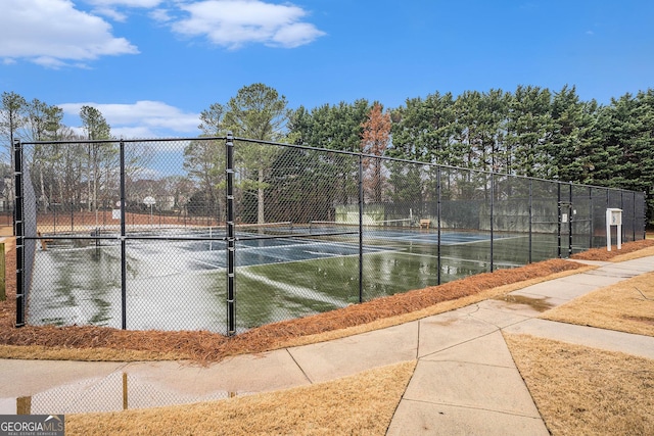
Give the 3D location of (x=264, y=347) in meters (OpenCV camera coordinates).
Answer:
(-0.71, 1.46, 4.29)

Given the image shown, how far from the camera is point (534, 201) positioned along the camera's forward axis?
23984mm

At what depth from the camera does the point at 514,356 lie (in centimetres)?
406

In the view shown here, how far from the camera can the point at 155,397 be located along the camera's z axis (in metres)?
3.19

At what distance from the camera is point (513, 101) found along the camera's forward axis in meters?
31.1

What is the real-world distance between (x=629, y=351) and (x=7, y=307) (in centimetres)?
851

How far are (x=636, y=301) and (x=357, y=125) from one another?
1353 inches

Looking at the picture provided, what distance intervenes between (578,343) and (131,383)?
4807mm

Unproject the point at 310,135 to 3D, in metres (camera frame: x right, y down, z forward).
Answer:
(-1.87, -9.16, 42.06)

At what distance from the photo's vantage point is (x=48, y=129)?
3469 cm

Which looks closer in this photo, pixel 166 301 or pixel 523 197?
pixel 166 301

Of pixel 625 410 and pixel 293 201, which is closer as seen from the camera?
pixel 625 410

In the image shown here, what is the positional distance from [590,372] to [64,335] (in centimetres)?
571

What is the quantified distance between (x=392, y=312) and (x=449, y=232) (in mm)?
22175

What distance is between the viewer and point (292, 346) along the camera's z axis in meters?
4.37

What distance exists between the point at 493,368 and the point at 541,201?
23551 mm

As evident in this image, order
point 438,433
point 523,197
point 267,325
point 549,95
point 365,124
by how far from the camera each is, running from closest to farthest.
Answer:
point 438,433
point 267,325
point 523,197
point 549,95
point 365,124

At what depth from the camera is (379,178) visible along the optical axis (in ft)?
65.3

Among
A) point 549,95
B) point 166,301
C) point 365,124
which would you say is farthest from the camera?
point 365,124

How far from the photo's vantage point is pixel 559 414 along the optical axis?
114 inches

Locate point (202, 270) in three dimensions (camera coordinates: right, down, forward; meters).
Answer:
(-3.39, 1.42, 10.37)

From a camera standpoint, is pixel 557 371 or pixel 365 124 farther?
pixel 365 124

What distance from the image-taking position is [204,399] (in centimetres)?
315
